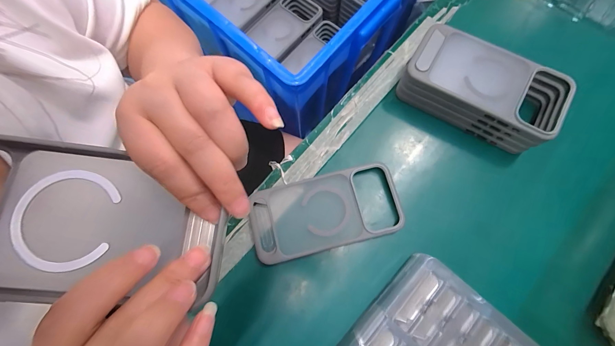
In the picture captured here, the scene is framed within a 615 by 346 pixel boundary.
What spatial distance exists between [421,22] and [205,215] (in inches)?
15.35

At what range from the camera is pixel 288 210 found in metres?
0.310

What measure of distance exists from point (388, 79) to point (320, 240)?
0.225 m

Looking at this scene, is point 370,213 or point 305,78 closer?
point 370,213

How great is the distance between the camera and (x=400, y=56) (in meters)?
0.367

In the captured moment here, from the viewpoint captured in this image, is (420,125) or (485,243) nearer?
(485,243)

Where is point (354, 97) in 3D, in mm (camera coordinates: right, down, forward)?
(60, -97, 353)

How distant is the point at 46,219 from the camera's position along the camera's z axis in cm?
15.0

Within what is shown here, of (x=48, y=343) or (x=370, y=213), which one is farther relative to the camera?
(x=370, y=213)

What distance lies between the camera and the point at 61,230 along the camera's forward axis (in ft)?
0.494

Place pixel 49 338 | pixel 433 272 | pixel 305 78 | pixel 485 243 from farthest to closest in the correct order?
pixel 305 78 > pixel 485 243 > pixel 433 272 > pixel 49 338

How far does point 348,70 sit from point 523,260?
1.309 feet

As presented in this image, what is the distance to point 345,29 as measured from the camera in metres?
0.385

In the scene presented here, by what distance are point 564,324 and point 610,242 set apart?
0.104m

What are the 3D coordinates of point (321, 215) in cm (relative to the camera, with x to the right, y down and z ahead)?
(1.6, 4.8, 30.7)

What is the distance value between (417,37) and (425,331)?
1.165 feet

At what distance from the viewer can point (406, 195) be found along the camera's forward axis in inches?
12.62

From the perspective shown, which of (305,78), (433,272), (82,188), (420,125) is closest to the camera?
(82,188)

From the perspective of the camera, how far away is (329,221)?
30.4 centimetres

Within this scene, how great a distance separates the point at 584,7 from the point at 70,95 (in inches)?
23.06

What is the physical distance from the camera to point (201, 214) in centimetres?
15.3

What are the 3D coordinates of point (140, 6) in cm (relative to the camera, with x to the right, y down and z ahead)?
(-16.4, -16.4, 26.8)

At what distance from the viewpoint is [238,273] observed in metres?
0.309
